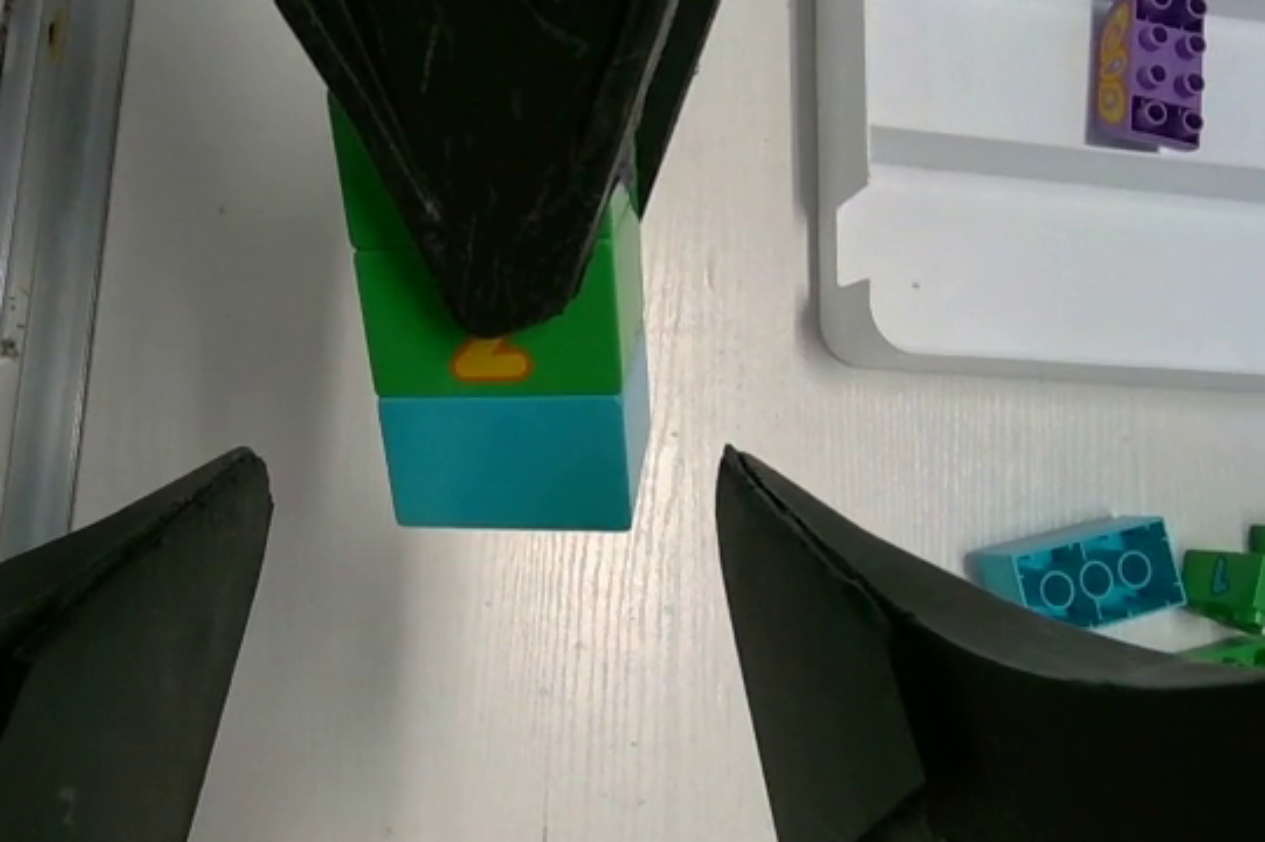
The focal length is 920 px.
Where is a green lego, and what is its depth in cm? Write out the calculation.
Pixel: (1233, 585)
Edge pixels: (1229, 553), (1229, 625)
Size in pixels = 625 - 553 = 72 px
True size ≈ 2.6 cm
Distance = focal length · true size / size in pixels = 920 · 2.6 / 72 = 33.2 cm
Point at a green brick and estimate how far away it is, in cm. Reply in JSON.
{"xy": [578, 352], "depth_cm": 10.9}
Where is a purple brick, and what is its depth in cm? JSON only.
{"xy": [1149, 66], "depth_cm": 34.6}
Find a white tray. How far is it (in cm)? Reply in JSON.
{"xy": [992, 242], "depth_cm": 35.2}
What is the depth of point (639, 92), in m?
0.090
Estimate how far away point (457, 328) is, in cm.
11.0
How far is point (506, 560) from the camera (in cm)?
30.8
